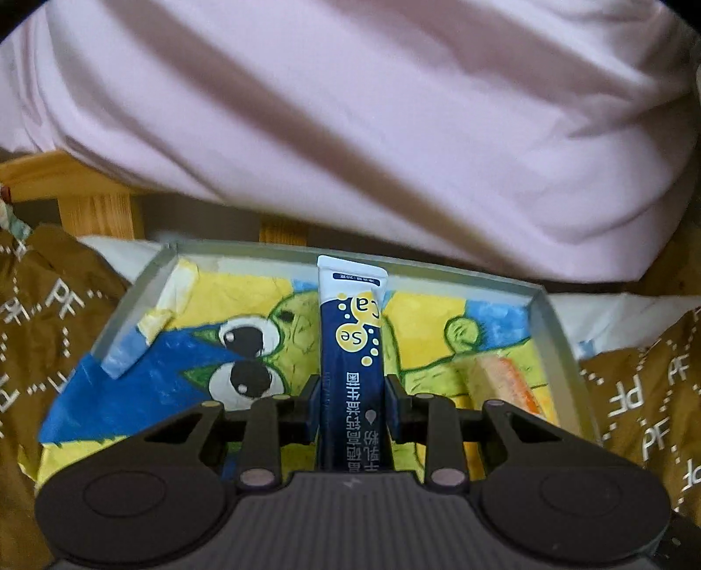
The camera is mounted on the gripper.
Going straight from the dark blue sachet stick at (351, 346) to the shallow grey tray at (552, 324) covers 19.1 centimetres.
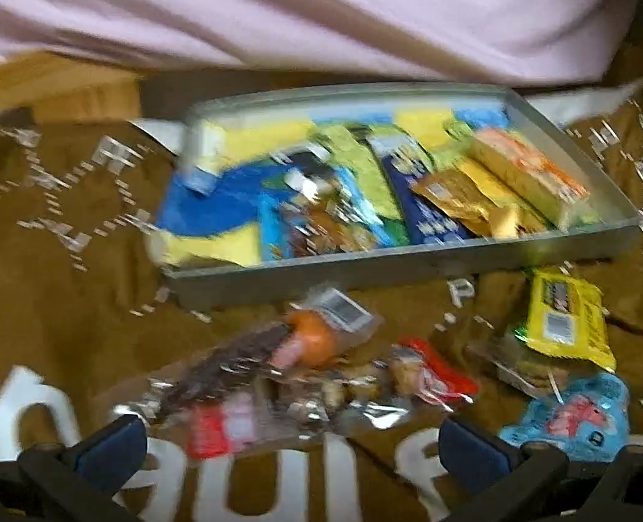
Going straight from the yellow packet at (564, 318) to the grey metal tray at (387, 263) covers 11.2 centimetres.
